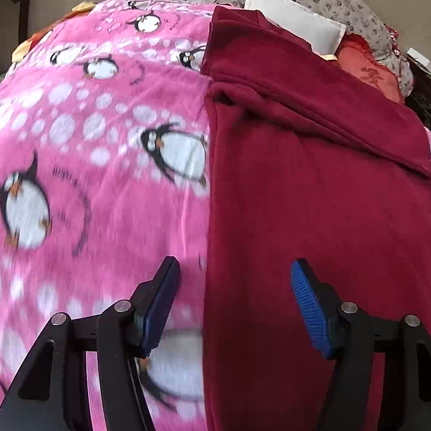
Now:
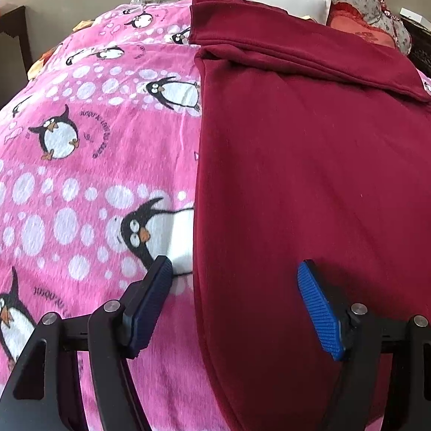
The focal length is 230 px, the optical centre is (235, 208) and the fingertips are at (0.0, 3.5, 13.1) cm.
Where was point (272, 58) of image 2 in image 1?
[294, 114]
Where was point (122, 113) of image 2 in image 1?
[108, 182]
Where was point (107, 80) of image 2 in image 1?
[91, 115]
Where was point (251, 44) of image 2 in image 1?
[272, 90]
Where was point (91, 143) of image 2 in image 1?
[68, 229]
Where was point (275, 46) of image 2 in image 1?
[298, 96]
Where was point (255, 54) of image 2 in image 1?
[275, 106]
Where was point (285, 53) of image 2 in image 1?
[308, 108]
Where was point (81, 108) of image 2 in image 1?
[53, 161]
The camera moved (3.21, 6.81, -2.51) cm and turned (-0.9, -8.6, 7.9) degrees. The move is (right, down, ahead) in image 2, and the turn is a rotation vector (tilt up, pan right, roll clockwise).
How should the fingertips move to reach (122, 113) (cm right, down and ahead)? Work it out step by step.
In image 1: (108, 182)
Lens distortion: too large to triangulate
Depth ≈ 16.0 cm
Right of the camera ≈ -9.2 cm
Down from the camera ≈ -7.7 cm
From the fingertips = (right, down, depth) - fingertips = (-9.2, -7.7, 16.0) - (0.0, 3.5, 13.1) = (-9.2, -11.2, 2.9) cm
Between the fingers? no
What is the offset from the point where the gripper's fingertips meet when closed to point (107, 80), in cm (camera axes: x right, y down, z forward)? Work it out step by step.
In image 1: (91, 115)
Lens distortion: too large to triangulate
Depth ≈ 17.1 cm
Right of the camera ≈ -12.3 cm
Down from the camera ≈ -12.4 cm
From the fingertips = (right, down, depth) - fingertips = (-12.3, -12.4, 17.1) - (0.0, 3.5, 13.1) = (-12.3, -15.9, 4.0) cm
Between the fingers? no
